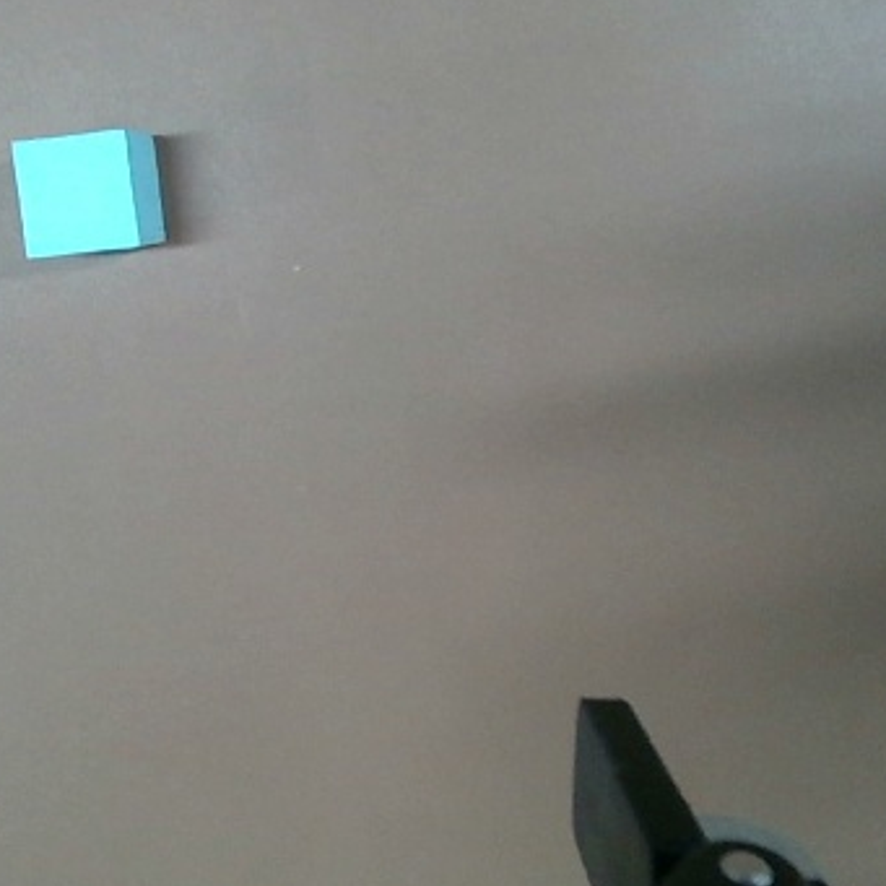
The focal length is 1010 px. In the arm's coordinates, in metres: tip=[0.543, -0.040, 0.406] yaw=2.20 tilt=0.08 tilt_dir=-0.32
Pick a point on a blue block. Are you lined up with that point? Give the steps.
Blue block: pixel (87, 188)
Where the gripper would land: (373, 382)
Offset right in the image ~ -0.139 m
Offset up in the image ~ 0.108 m
Image right, in the arm's axes = (cos(yaw), sin(yaw)) = (cos(2.20), sin(2.20)) = (-0.589, 0.808)
Image up, in the arm's axes = (-sin(yaw), cos(yaw)) = (-0.808, -0.589)
Move = offset right * image right + offset up * image up = -0.139 * (-0.589, 0.808) + 0.108 * (-0.808, -0.589) = (-0.005, -0.176) m
New position = tip + move = (0.543, -0.040) + (-0.005, -0.176) = (0.538, -0.216) m
Distance to move = sqrt((-0.005)**2 + (-0.176)**2) = 0.176 m
Lined up (within 0.02 m)? 0.176 >= 0.02, so no
